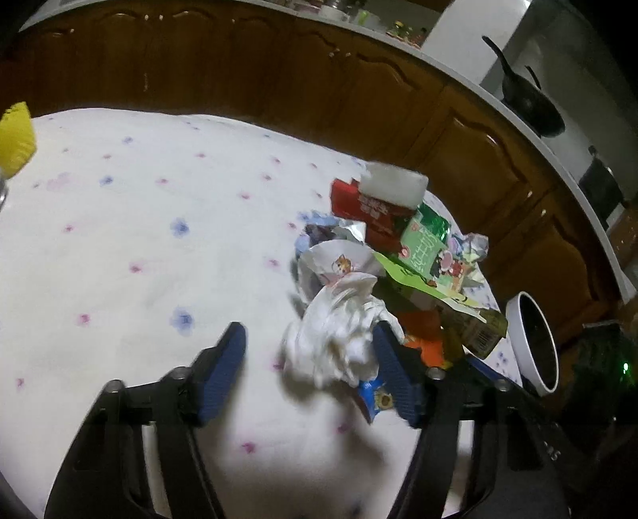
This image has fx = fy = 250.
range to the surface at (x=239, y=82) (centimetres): 103.0
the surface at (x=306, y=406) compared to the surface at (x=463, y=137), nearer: surface at (x=306, y=406)
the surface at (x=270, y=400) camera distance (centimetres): 12.6
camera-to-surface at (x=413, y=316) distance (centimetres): 15.8
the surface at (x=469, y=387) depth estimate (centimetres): 6.9
